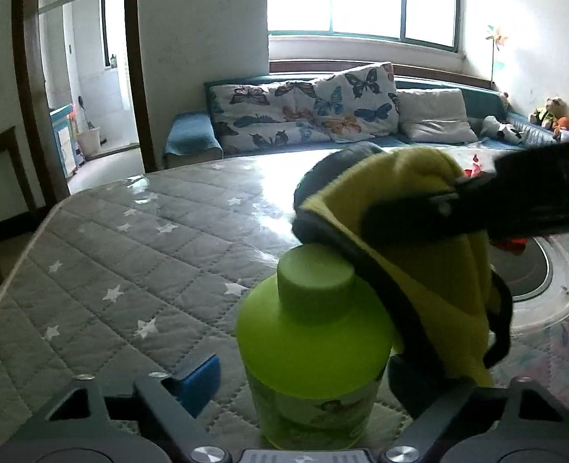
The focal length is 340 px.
farther one between the surface at (314,321) and the surface at (321,12):
the surface at (321,12)
depth margin the surface at (202,47) over the surface at (464,202):
156 cm
the surface at (538,51) vs the surface at (462,294) farther:
the surface at (538,51)
the surface at (71,101) distance from lens:
310 cm
estimated 3D distance, the surface at (314,321) to the surface at (71,101):
421 cm
distance between the surface at (464,202) and the surface at (202,47):
196 cm
